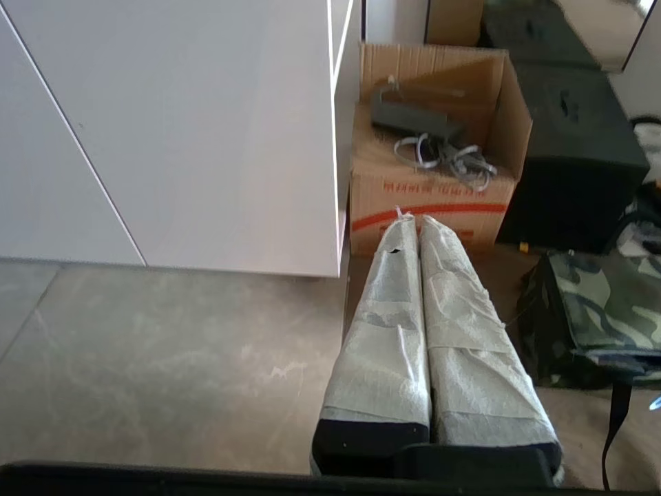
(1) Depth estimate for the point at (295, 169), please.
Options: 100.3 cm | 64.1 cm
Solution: 64.1 cm
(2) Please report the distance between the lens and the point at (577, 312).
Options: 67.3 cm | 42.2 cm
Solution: 67.3 cm
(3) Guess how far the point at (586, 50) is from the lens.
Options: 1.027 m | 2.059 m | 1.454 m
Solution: 1.027 m
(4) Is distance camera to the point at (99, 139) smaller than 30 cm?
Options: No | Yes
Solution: No
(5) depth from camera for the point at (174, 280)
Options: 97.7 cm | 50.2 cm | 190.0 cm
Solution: 97.7 cm
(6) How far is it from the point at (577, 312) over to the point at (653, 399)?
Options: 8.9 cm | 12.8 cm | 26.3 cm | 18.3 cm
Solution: 26.3 cm
